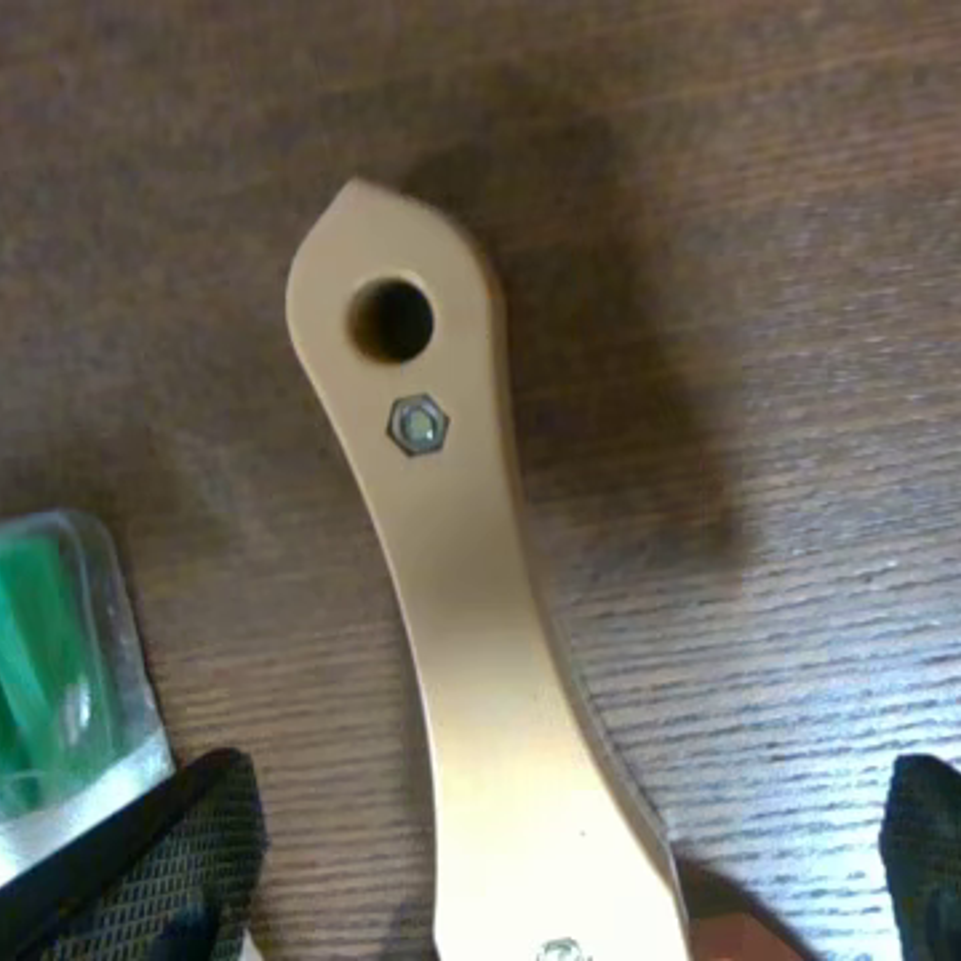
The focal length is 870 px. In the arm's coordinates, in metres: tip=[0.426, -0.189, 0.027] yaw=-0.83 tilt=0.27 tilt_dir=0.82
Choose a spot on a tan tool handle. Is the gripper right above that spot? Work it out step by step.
Tan tool handle: pixel (556, 884)
Going straight down, the gripper lands at: (565, 729)
Gap right in the picture ≈ -0.001 m
Gap up in the picture ≈ -0.022 m
Picture right, in the arm's axes = (cos(yaw), sin(yaw)) = (cos(-0.83), sin(-0.83)) = (0.675, -0.738)
Picture up, in the arm's axes = (-sin(yaw), cos(yaw)) = (0.738, 0.675)
Move = gap right × picture right + gap up × picture up = -0.001 × (0.675, -0.738) + (-0.022) × (0.738, 0.675) = (-0.017, -0.014) m
New position = tip + move = (0.426, -0.189) + (-0.017, -0.014) = (0.409, -0.203) m
Distance to move = √((-0.017)² + (-0.014)²) = 0.022 m
Lined up (within 0.02 m)? 0.022 ≥ 0.02, so no
